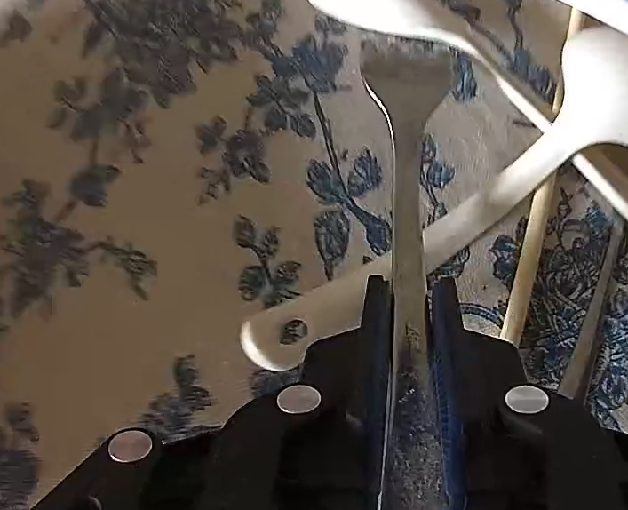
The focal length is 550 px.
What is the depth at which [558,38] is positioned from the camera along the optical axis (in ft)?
0.56

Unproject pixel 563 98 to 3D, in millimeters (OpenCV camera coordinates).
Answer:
(80, -49, 157)

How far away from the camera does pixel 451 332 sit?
10.2 cm

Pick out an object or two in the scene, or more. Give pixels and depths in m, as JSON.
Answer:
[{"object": "metal fork", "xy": [408, 175], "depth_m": 0.138}, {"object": "wooden chopstick", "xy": [537, 227], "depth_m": 0.144}, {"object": "white spoon", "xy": [378, 7], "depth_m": 0.157}, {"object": "white ladle", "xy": [617, 103], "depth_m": 0.138}]

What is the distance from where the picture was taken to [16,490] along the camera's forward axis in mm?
135

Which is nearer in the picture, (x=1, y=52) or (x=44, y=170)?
(x=44, y=170)

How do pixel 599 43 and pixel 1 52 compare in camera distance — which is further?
pixel 1 52

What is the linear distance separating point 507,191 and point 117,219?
0.12 metres

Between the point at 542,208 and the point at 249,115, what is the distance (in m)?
0.10

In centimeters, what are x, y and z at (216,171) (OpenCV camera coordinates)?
(-3.0, -2.5, 16.4)

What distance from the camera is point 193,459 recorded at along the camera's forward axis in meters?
0.08

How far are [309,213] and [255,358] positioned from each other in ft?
0.15

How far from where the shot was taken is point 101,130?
0.567 ft

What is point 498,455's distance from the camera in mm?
76

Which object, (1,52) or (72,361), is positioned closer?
(72,361)

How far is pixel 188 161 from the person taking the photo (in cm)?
16.6

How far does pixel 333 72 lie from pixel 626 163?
0.10 meters

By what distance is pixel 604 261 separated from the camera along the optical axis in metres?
0.14
